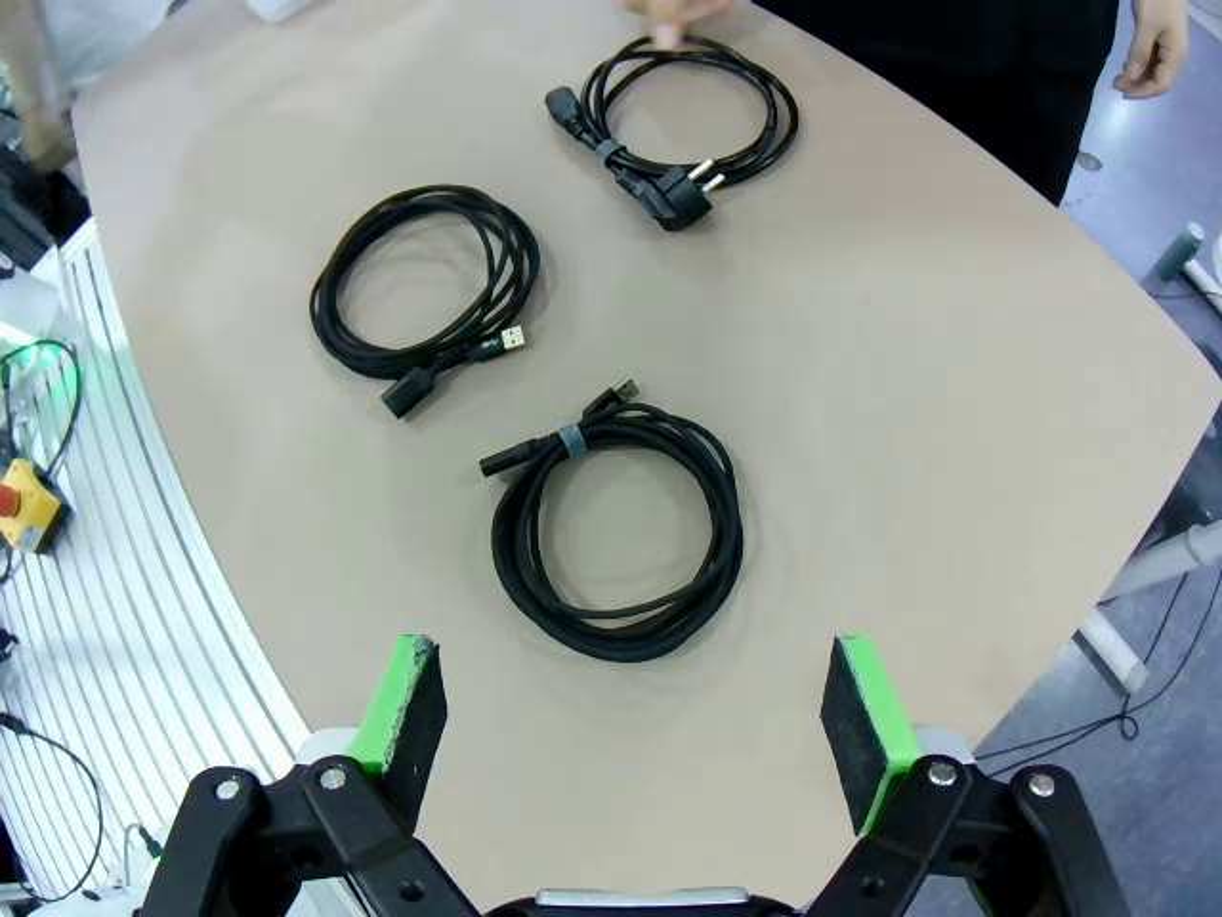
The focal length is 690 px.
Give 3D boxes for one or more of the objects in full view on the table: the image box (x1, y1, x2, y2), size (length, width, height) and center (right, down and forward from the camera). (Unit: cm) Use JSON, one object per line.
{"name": "coiled black power cord", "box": [481, 380, 743, 663], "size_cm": [13.7, 13.4, 1.8], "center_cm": [0.5, 3.5, 36.0]}
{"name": "coiled black power cord", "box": [546, 36, 800, 231], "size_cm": [19.1, 16.4, 3.2], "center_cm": [5.3, -25.5, 44.9]}
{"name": "coiled black power cord", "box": [311, 185, 540, 416], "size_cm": [16.4, 14.9, 2.0], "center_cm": [-12.2, -11.5, 42.9]}

